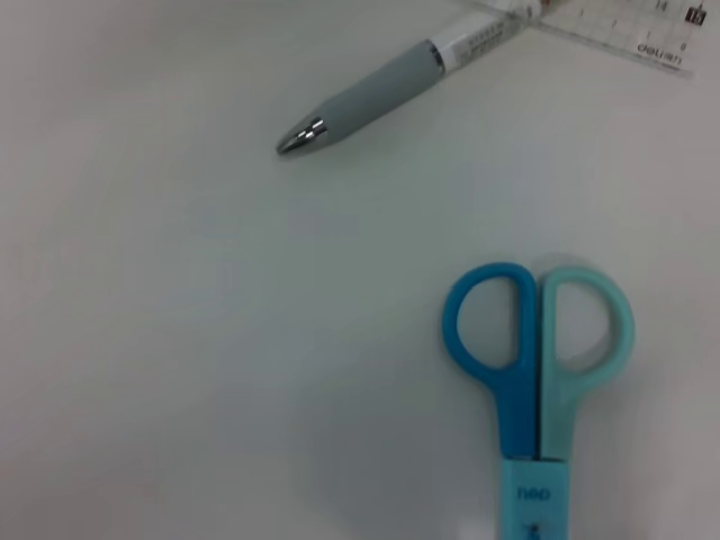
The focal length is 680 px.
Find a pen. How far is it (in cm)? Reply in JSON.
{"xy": [441, 55], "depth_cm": 20.1}
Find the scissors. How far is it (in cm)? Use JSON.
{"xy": [538, 394], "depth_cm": 19.2}
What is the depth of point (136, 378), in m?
0.201
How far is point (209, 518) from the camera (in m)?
0.194
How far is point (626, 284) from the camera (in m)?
0.196
